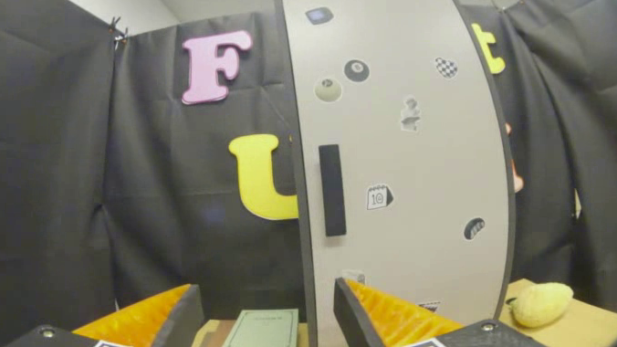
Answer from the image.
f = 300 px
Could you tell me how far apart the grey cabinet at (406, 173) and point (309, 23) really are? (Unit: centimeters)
37.2 centimeters
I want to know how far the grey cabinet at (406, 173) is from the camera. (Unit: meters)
0.474 meters
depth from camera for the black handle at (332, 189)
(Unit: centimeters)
44.6 centimeters
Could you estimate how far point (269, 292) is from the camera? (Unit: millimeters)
942 millimeters
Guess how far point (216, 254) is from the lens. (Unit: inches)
38.1 inches
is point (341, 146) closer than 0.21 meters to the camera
No
